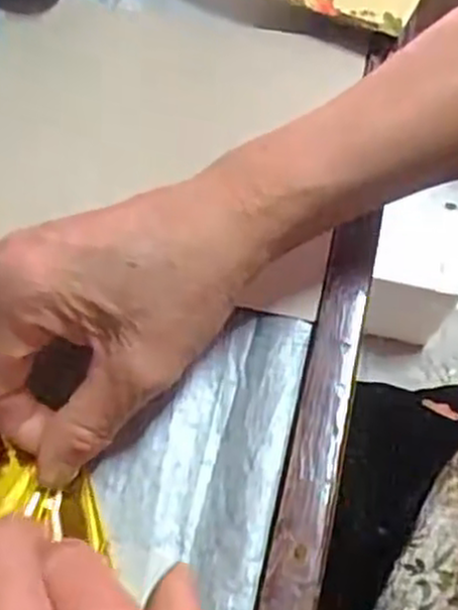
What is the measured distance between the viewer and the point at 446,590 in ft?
1.055

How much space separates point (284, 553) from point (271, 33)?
10.47 inches

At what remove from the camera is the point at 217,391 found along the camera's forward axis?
320mm

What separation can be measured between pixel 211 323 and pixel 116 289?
3.8 cm

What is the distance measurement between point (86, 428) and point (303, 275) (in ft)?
0.386

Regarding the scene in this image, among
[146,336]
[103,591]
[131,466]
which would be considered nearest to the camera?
[103,591]

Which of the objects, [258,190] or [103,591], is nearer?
[103,591]

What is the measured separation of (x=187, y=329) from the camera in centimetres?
26.9

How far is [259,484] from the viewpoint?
0.296 meters

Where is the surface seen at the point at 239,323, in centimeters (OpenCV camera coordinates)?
(0.5, 0.8, 33.0)

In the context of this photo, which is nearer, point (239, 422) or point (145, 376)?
point (145, 376)

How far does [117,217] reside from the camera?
265 mm

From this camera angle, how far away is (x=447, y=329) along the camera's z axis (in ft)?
3.753

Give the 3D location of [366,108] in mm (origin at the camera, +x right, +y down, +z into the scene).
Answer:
(51, -73, 280)

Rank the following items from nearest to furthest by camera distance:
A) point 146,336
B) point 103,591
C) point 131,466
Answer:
point 103,591
point 146,336
point 131,466

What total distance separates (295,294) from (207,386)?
2.21 inches

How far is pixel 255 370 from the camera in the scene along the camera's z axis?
32.1 cm

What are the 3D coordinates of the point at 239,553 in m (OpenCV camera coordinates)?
(0.004, 0.093, 0.286)

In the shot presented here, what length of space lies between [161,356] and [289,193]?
7.4 centimetres

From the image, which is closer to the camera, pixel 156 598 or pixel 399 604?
pixel 156 598

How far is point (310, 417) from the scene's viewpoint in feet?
1.008

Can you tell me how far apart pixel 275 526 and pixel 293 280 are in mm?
106

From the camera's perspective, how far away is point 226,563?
0.936 feet
